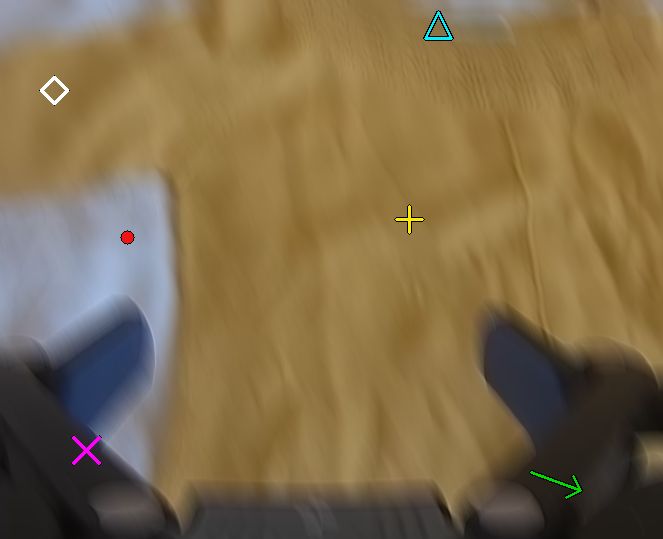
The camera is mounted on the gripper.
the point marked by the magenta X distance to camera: 75 mm
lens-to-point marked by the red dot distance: 366 mm
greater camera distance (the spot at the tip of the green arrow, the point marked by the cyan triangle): the point marked by the cyan triangle
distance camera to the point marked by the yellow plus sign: 379 mm
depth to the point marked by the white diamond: 398 mm
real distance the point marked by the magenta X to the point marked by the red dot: 308 mm
